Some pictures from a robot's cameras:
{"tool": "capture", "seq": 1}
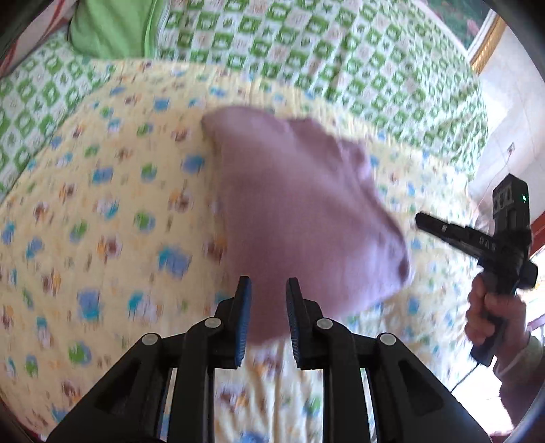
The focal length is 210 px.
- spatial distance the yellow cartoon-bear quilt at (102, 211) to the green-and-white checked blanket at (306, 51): 18.7 inches
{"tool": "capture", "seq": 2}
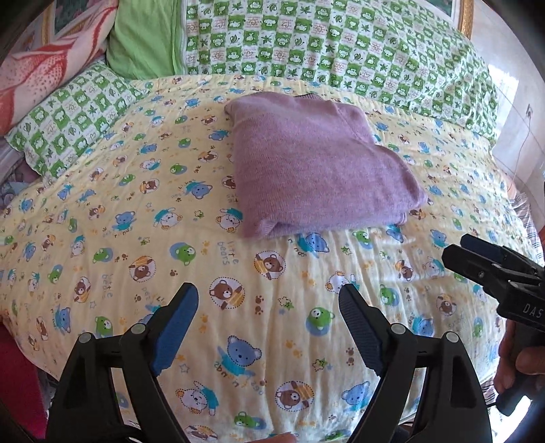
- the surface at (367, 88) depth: 17.7 inches
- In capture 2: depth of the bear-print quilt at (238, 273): 7.7 inches
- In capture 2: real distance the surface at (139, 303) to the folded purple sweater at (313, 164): 8.7 inches
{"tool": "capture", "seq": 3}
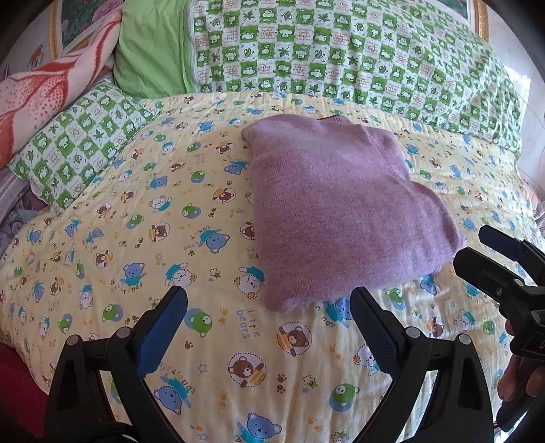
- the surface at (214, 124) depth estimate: 14.6 inches
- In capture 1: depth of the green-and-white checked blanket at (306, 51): 12.7 inches
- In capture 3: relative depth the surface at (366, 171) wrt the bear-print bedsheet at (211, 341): 2.4 inches
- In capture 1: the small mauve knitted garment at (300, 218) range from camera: 7.7 inches
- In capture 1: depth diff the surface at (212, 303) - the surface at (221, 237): -1.5 inches
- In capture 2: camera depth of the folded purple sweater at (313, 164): 8.2 inches
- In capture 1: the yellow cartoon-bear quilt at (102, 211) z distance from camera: 7.6 inches
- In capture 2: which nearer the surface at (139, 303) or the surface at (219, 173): The surface at (139, 303)
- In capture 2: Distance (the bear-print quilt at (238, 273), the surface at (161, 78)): 22.8 inches
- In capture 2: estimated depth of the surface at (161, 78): 16.5 inches
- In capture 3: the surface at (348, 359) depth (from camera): 5.9 inches
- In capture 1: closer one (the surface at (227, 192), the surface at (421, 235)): The surface at (227, 192)
